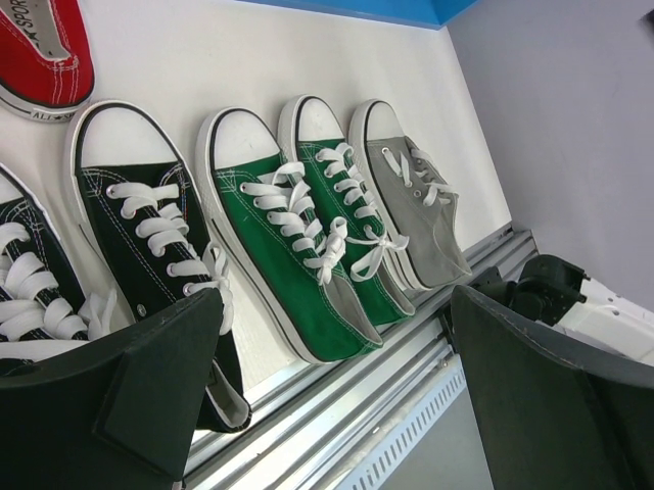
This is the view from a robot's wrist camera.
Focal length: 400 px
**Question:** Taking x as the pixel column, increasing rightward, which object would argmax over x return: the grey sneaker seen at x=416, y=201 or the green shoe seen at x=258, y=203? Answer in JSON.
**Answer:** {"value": "the grey sneaker"}

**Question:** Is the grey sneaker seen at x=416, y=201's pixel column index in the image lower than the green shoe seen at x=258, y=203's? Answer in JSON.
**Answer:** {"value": "no"}

